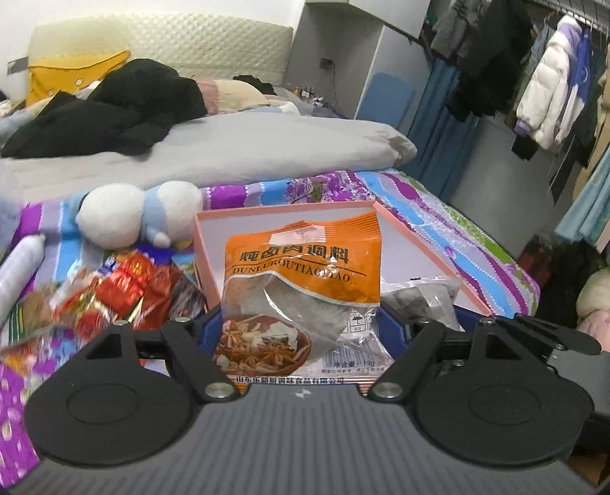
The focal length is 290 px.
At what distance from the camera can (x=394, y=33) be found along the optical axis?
5.168ft

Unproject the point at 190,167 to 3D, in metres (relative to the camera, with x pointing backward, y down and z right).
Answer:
(-0.592, -0.160, -0.256)

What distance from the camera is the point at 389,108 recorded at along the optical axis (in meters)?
1.704

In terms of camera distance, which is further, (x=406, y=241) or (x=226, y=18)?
(x=226, y=18)

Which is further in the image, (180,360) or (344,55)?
(344,55)

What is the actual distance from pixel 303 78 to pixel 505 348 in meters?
2.300

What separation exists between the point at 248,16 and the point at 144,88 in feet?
4.425

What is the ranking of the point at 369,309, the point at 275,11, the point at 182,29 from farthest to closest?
the point at 275,11
the point at 182,29
the point at 369,309

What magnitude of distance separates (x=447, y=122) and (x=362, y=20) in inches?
42.97

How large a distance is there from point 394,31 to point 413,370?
2217mm

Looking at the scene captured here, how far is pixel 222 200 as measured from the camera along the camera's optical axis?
557mm

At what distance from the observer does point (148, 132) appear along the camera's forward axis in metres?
0.646

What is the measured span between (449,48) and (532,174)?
46.22 inches

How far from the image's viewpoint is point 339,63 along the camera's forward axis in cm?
191.8

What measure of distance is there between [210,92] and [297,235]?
3.636ft

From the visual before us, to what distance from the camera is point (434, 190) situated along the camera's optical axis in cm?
232.1

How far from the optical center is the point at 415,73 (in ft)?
6.326

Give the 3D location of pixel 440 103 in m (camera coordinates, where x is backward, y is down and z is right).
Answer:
(-2.075, -1.172, 1.171)

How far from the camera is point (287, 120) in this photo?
95.8cm

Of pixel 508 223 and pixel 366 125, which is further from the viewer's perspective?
pixel 508 223

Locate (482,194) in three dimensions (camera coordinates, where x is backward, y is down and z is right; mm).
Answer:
(-2059, -380, 1501)

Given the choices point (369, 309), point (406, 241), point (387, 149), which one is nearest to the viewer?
point (369, 309)

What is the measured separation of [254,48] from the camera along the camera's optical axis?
1.610 m
